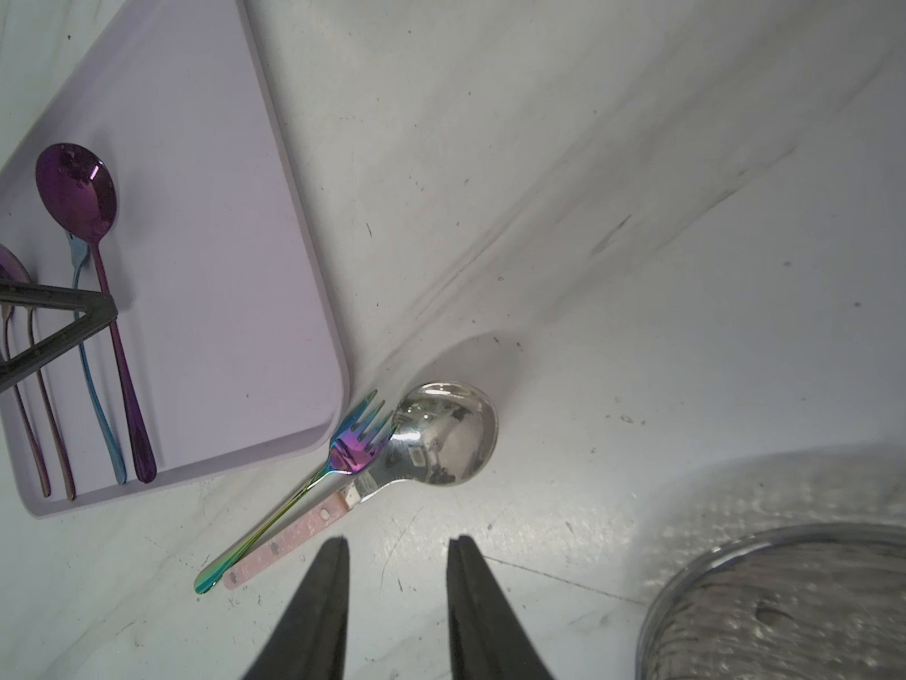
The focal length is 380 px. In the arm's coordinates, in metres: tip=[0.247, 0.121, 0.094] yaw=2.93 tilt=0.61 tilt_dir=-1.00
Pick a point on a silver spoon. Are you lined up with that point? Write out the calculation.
Silver spoon: pixel (443, 436)
Spot straight below the gripper: (472, 472)
Error right in the image ≈ -0.010 m
Error up in the image ≈ 0.013 m
Image right, in the arm's axes = (cos(yaw), sin(yaw)) = (cos(2.93), sin(2.93)) = (-0.978, 0.210)
Image up, in the arm's axes = (-sin(yaw), cos(yaw)) = (-0.210, -0.978)
Move = error right * image right + error up * image up = -0.010 * (-0.978, 0.210) + 0.013 * (-0.210, -0.978) = (0.007, -0.015) m
New position = tip + move = (0.247, 0.121) + (0.007, -0.015) = (0.254, 0.106) m
Distance to move = sqrt(0.007^2 + (-0.015)^2) = 0.017 m
Lined up (within 0.02 m)? 0.017 < 0.02, so yes
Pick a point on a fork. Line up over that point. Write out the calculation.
Fork: pixel (92, 386)
Spot straight below the gripper: (472, 472)
Error right in the image ≈ -0.302 m
Error up in the image ≈ 0.008 m
Image right, in the arm's axes = (cos(yaw), sin(yaw)) = (cos(2.93), sin(2.93)) = (-0.978, 0.210)
Image up, in the arm's axes = (-sin(yaw), cos(yaw)) = (-0.210, -0.978)
Move = error right * image right + error up * image up = -0.302 * (-0.978, 0.210) + 0.008 * (-0.210, -0.978) = (0.294, -0.071) m
New position = tip + move = (0.247, 0.121) + (0.294, -0.071) = (0.541, 0.050) m
Distance to move = sqrt(0.294^2 + (-0.071)^2) = 0.302 m
Already lined up (within 0.02 m)? 0.302 >= 0.02, so no
